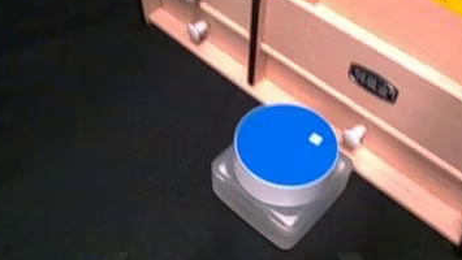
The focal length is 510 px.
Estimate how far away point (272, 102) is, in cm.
34.8
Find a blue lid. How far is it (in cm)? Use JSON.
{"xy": [284, 142], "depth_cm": 26.4}
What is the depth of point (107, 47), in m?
0.390
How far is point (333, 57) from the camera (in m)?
0.284
